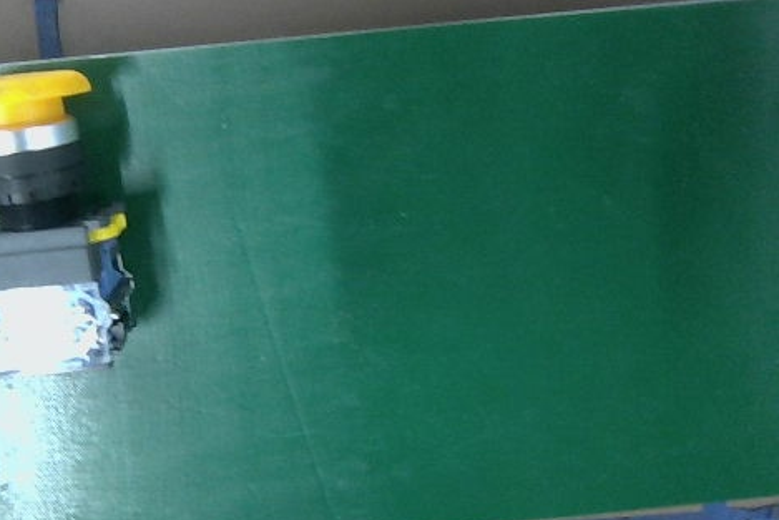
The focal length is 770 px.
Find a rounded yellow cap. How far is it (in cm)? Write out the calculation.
Position in the image: (20, 98)
Edges: (8, 75), (15, 127)
Size in the image = √((15 - 8)² + (127 - 75)²) = 52 px
Real size ≈ 1.4 cm
Depth = focal length × real size / size in the image = 770 × 1.4 / 52 = 20.7 cm
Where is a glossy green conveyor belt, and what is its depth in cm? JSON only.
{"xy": [500, 271], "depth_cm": 22.6}
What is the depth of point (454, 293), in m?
0.23
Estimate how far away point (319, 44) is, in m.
0.22
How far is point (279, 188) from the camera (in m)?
0.22
